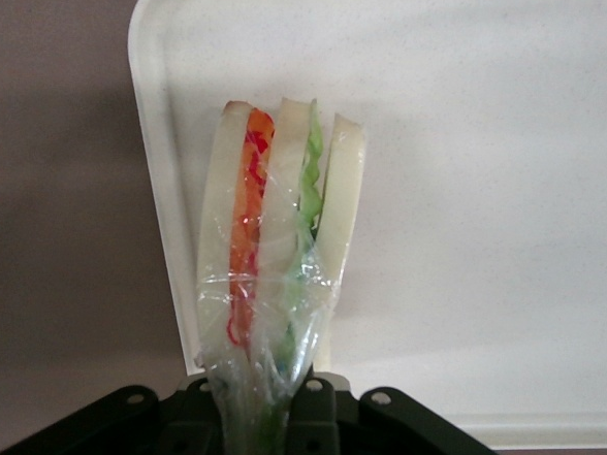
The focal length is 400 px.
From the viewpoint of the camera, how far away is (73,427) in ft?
0.32

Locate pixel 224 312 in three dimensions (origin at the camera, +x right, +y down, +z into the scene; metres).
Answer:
(-0.022, 0.024, 0.113)

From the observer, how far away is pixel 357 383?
0.802 feet

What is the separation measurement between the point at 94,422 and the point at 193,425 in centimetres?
2.8

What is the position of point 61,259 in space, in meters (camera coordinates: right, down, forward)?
(-0.128, 0.017, 0.210)

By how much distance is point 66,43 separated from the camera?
0.17 meters

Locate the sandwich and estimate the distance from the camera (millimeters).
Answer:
(275,258), 118 millimeters

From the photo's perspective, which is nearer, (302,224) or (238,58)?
(302,224)

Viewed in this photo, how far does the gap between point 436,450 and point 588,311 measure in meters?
0.19

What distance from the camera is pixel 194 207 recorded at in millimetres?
195

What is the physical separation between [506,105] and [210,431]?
0.17 meters

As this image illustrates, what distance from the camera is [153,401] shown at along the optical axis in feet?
0.36

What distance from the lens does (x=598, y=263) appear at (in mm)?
210

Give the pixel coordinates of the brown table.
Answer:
(54, 181)

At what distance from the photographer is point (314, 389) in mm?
116

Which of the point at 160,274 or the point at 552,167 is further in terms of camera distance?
the point at 160,274

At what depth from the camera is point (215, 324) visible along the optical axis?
0.371ft

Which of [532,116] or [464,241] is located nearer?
[532,116]

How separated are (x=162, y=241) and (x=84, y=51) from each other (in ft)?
0.30
